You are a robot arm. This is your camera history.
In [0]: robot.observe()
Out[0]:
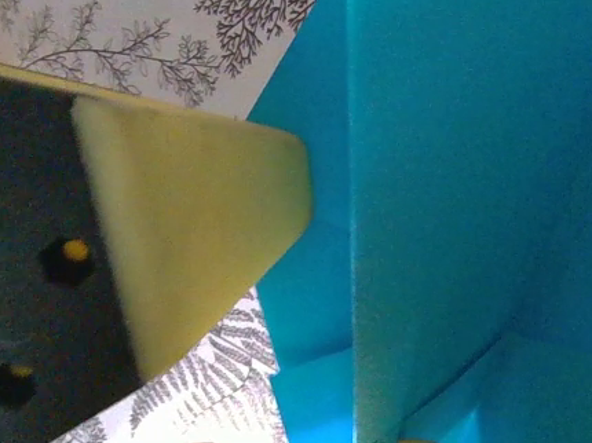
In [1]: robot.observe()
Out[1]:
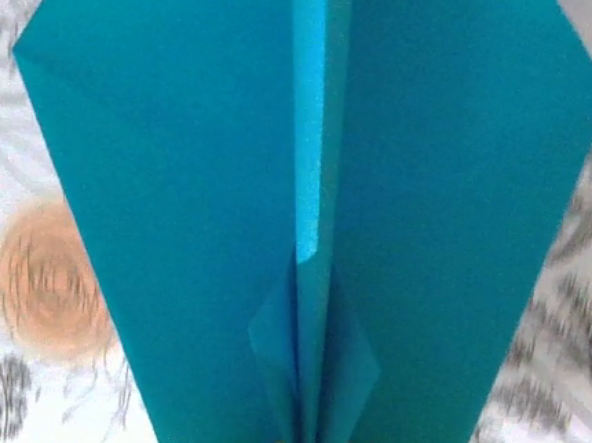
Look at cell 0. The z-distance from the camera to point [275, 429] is 5.6 in.
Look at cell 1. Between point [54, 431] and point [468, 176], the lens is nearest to point [468, 176].
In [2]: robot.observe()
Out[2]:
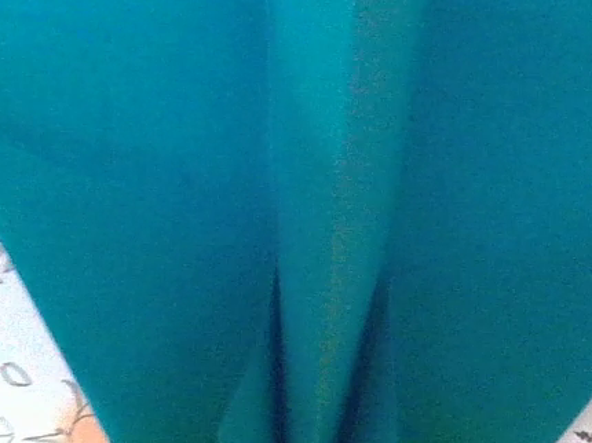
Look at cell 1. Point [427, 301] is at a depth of 3.2 in.
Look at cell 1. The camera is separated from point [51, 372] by 5.5 in.
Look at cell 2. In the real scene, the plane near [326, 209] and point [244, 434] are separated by 1.5 in, point to point.
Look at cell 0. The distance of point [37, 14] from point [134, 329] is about 6.4 in.
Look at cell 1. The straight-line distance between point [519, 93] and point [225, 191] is 1.7 in.
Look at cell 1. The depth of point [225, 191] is 3.2 in.
